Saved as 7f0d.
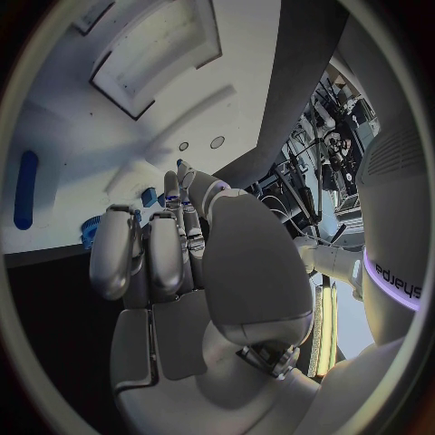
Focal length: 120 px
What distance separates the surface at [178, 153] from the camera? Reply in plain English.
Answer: Roughly 142 millimetres from the viewpoint.
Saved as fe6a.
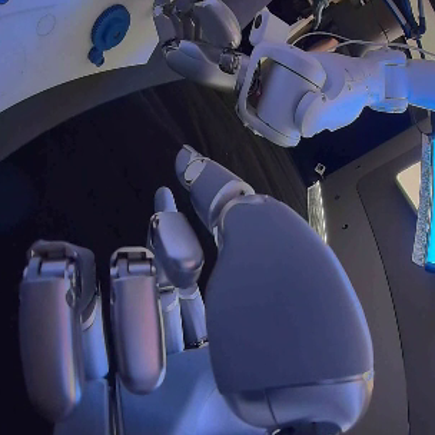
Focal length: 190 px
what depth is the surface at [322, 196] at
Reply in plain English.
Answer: That's 2552 millimetres.
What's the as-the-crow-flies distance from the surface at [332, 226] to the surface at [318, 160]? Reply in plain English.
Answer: They're about 1004 millimetres apart.
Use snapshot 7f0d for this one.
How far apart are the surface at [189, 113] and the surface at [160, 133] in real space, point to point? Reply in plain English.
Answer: Somewhere around 33 millimetres.
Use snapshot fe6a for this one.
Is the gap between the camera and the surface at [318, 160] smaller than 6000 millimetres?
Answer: yes
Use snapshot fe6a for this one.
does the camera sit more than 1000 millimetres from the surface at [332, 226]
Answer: yes
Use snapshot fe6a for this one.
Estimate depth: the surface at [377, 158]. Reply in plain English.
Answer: About 2121 millimetres from the camera.
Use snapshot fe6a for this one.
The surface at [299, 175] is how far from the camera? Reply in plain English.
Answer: I'd estimate 2881 millimetres.
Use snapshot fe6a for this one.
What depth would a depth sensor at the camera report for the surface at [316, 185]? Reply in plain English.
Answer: Close to 2819 millimetres.
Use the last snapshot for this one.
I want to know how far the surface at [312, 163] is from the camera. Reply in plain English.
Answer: Approximately 2733 millimetres.
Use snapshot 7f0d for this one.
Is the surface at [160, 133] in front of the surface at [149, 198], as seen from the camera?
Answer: yes
